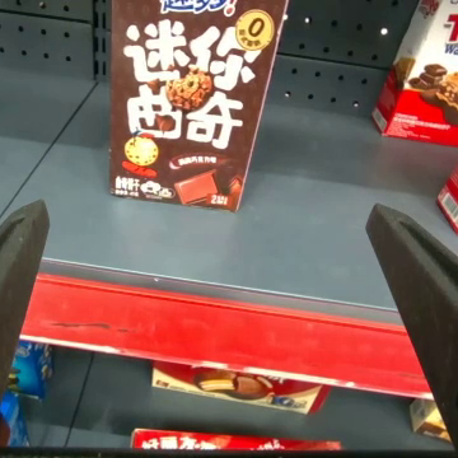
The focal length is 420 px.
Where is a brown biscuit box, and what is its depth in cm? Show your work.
Pixel: (190, 101)
Edge pixels: (110, 102), (260, 105)
Span in the image = sqrt((260 - 110)**2 + (105 - 102)**2) = 150 px
Physical span ~ 9.0 cm
Distance from the camera = focal length * physical span / span in the image = 420 * 9.0 / 150 = 25.2 cm
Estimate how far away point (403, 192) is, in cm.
33.9
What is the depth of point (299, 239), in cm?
27.5
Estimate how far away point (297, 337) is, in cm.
23.3
